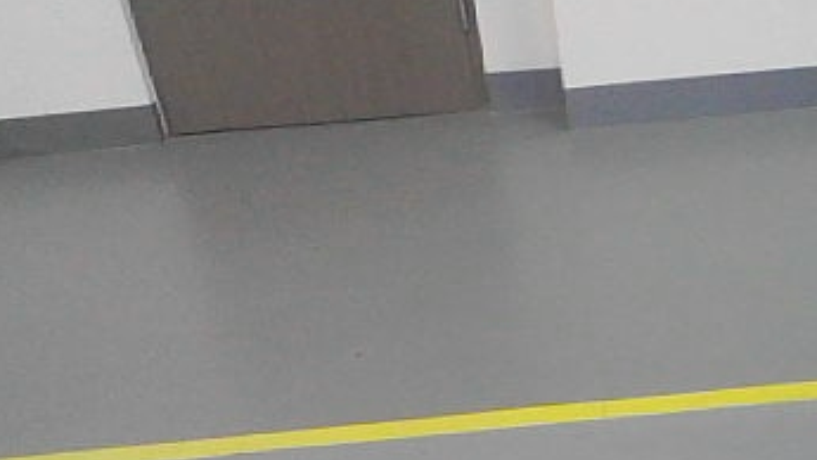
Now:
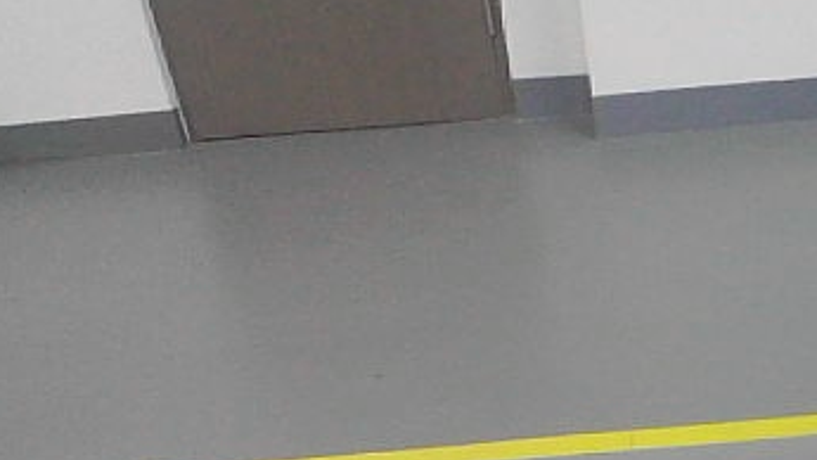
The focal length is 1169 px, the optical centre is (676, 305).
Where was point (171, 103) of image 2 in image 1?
[149, 98]
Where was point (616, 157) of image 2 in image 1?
[589, 148]
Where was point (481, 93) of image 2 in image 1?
[456, 87]
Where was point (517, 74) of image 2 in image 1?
[490, 68]
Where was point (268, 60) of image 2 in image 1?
[247, 55]
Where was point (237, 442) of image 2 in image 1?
[224, 417]
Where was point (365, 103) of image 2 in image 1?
[343, 97]
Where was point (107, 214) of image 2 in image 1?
[90, 206]
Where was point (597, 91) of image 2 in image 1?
[570, 84]
